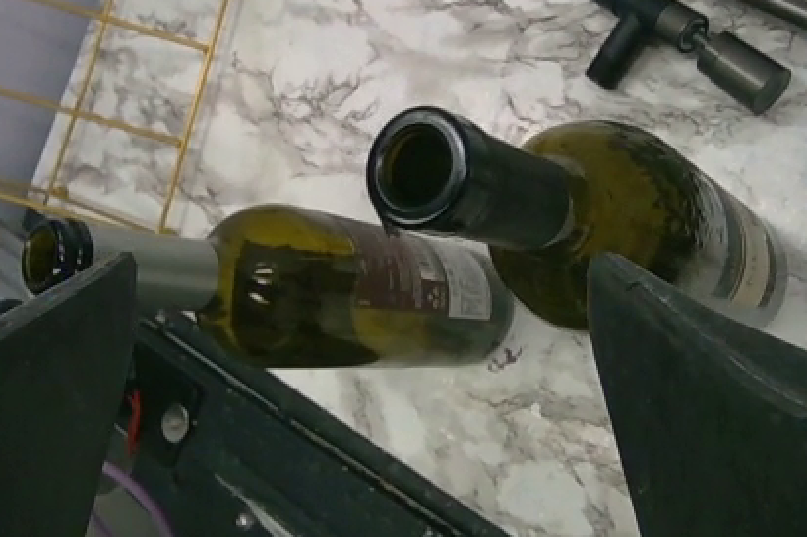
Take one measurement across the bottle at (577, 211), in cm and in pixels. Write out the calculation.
Real span ≈ 6.7 cm
Edge pixels: (569, 327), (584, 123)
Span in pixels = sqrt((584 - 569)^2 + (327 - 123)^2) = 205 px
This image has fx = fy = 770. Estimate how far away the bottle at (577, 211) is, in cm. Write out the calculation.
Depth = focal length * real span / span in pixels = 770 * 6.7 / 205 = 25.2 cm
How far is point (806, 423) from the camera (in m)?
0.069
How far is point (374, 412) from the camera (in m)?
0.517
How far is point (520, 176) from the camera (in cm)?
19.2
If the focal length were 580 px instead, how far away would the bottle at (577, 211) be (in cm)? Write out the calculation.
Depth = focal length * real span / span in pixels = 580 * 6.7 / 205 = 19.0 cm
